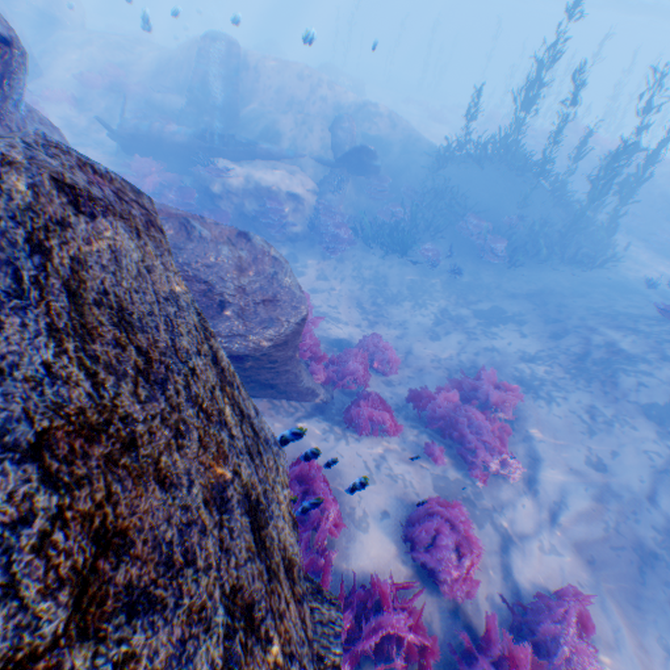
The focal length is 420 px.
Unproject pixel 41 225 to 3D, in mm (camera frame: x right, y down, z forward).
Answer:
(-1067, -403, 1574)

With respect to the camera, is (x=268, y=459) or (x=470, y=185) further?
(x=470, y=185)

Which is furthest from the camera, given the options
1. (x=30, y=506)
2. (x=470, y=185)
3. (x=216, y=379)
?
(x=470, y=185)

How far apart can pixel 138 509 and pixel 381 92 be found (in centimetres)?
4906

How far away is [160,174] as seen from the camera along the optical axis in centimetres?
1638

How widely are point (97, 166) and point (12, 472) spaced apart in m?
2.15

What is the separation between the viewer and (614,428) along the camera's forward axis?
338 inches

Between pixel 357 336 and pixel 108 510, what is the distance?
11066 millimetres

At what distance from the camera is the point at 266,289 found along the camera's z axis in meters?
6.87

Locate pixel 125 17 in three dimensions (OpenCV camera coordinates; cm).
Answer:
(-2284, -3486, 4632)

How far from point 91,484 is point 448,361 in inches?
427

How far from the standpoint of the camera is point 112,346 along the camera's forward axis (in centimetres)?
161

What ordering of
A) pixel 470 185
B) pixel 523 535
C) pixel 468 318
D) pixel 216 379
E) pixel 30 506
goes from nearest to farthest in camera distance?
pixel 30 506 < pixel 216 379 < pixel 523 535 < pixel 468 318 < pixel 470 185

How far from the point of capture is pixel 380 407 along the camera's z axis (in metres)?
8.34

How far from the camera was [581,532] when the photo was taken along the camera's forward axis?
23.5 feet

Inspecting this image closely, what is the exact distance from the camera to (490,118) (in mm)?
32138

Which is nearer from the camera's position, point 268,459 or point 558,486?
point 268,459

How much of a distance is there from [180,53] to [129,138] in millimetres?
8783

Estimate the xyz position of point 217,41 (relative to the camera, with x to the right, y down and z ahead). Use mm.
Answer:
(-5440, -13748, 19578)

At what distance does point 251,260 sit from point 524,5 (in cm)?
9021

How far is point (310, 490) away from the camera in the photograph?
5113 millimetres

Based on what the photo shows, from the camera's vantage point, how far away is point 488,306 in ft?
44.7
